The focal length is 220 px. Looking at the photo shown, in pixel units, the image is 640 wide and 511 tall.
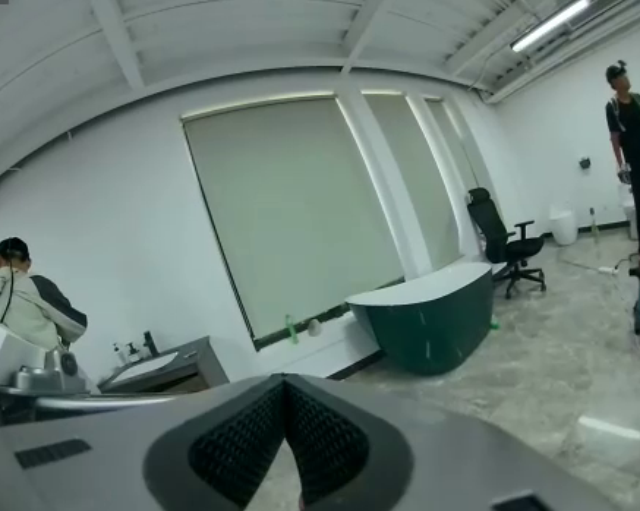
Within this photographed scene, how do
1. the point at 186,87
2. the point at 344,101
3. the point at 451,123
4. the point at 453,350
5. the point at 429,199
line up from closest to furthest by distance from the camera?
the point at 453,350 < the point at 186,87 < the point at 344,101 < the point at 429,199 < the point at 451,123

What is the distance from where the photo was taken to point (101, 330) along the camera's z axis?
3.698 feet

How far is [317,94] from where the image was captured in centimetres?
209.2

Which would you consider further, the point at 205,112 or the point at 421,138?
the point at 421,138

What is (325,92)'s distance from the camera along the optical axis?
211.5 cm

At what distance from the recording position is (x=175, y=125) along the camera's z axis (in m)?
1.484

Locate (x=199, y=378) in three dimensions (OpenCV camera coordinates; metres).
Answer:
(-0.606, 0.636, 0.940)

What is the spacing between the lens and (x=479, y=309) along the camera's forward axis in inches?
57.11

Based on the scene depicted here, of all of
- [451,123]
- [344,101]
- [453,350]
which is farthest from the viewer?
[451,123]

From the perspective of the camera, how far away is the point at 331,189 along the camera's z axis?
2.063m

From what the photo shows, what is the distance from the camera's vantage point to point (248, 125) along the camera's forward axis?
184.3 cm

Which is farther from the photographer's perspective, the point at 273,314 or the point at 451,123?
the point at 451,123

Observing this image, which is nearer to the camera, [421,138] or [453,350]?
[453,350]

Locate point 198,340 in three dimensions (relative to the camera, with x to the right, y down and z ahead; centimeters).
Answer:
(-84.8, 60.0, 135.2)

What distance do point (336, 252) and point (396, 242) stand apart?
681mm

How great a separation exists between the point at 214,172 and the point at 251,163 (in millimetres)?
326

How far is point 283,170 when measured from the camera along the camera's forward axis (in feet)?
6.281

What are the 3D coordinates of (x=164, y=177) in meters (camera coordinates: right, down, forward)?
(-1.173, -0.626, 1.428)

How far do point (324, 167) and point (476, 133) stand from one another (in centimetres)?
264.5

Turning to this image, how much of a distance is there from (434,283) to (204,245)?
1.855m

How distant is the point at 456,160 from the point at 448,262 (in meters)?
1.476

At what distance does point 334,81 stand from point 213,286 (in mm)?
2381

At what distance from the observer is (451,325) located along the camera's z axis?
1278 mm
